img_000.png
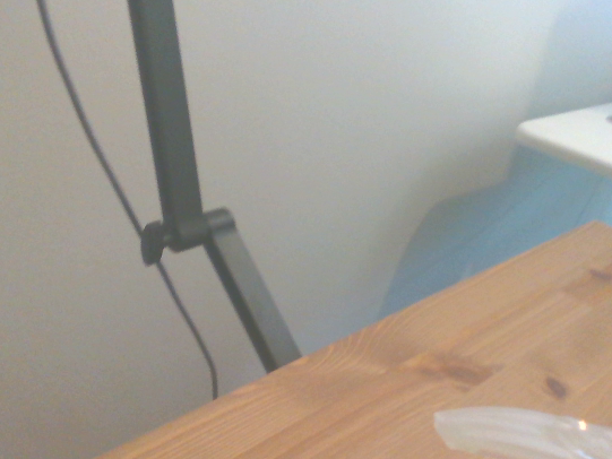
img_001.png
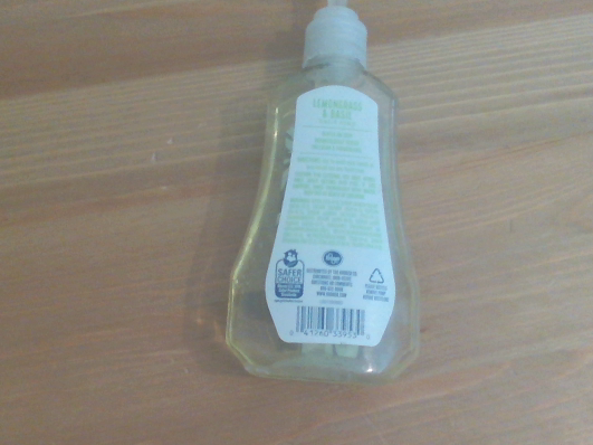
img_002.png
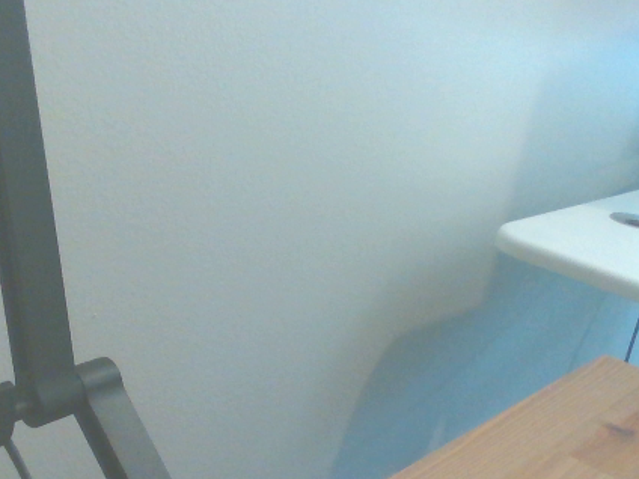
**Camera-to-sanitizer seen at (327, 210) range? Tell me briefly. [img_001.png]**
0.273 meters, roughly.

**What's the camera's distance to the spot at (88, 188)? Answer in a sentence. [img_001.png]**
I'd estimate 0.309 meters.

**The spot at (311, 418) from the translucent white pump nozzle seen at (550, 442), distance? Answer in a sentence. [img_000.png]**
That's roughly 0.143 meters.

